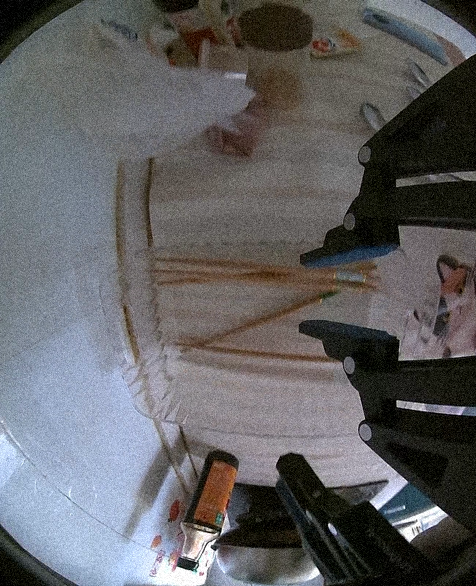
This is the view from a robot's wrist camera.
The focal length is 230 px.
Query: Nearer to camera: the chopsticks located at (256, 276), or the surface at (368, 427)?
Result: surface at (368, 427)
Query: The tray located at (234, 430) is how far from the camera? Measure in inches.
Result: 12.0
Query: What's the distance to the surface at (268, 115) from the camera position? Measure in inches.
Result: 7.3
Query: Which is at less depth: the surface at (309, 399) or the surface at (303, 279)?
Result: surface at (303, 279)
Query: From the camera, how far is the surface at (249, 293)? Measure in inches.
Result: 9.4
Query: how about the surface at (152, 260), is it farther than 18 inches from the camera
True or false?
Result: False.
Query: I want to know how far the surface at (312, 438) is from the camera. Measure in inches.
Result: 11.4
